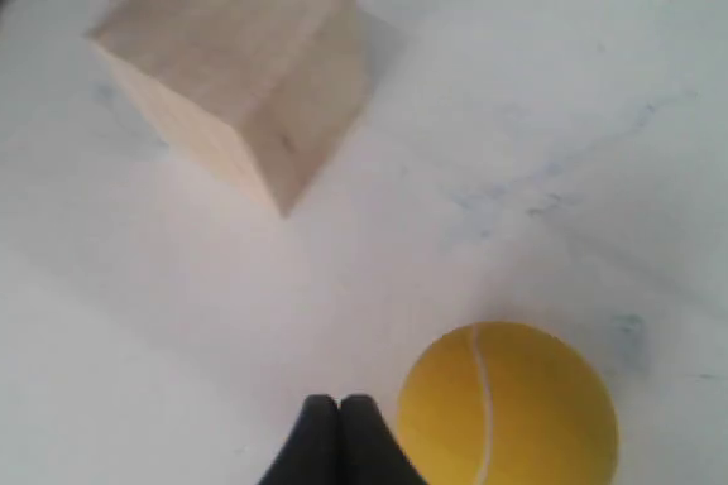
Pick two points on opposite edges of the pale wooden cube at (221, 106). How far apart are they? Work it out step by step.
Real size ≈ 8.3 cm
Edge pixels: (139, 106), (360, 106)
Size in the image = 360 - 139 = 221 px
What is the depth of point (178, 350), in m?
0.232
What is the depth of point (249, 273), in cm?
23.9
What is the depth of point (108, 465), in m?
0.221
